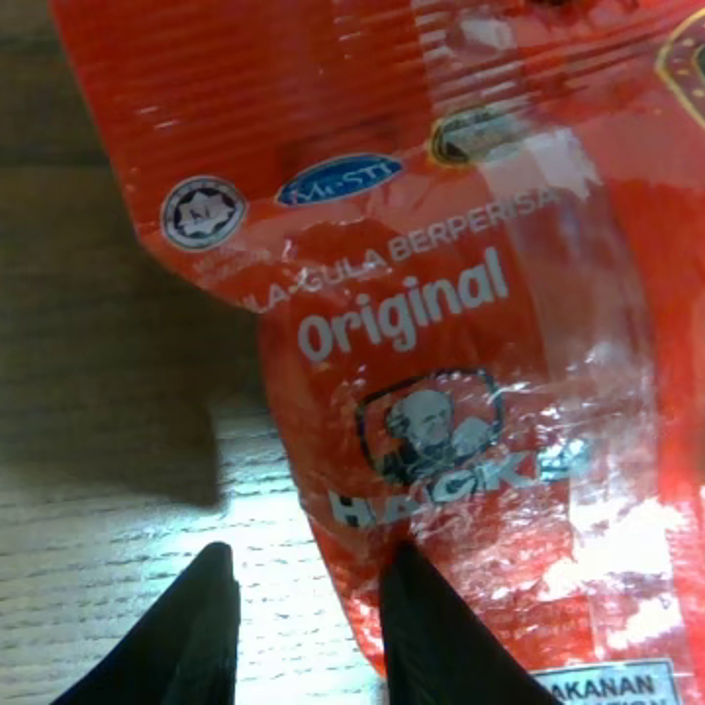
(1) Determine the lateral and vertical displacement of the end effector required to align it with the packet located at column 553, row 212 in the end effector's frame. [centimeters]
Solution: 2.9 right and 5.5 up
